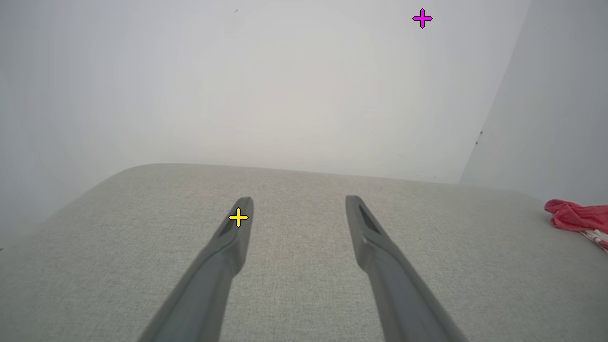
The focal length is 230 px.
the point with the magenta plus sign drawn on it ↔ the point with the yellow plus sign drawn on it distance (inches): 29.2
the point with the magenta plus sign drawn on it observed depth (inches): 23.1
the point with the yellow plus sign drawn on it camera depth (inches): 3.5
